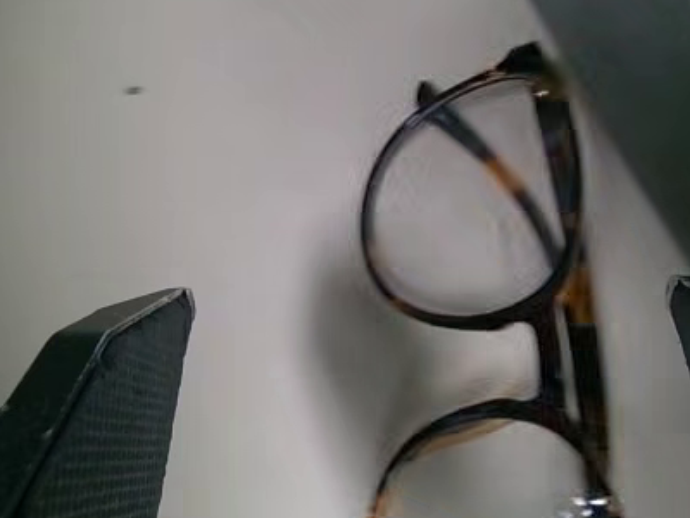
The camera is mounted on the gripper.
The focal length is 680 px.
What is the distance between the camera and the spot at pixel 442,268? Report lengths in cm.
Answer:
14.8 cm
How far is the spot at pixel 145,78 from me, looking through this camera? Report lengths in cm.
Answer:
16.6 cm
Report the depth value at the spot at pixel 494,285. Report lengths in cm.
Answer:
14.6 cm
At what distance from the camera does the spot at pixel 449,360 appear? Report lengths in cm.
Answer:
14.3 cm
What's the camera depth reading for the spot at pixel 395,498? Report lengths in cm.
Answer:
13.6 cm
Quick sanity check: the spot at pixel 290,397 more than 30 cm out from the camera?
Answer:
no
Report the depth value at the spot at pixel 292,301. Report lengths in cm.
Answer:
14.9 cm
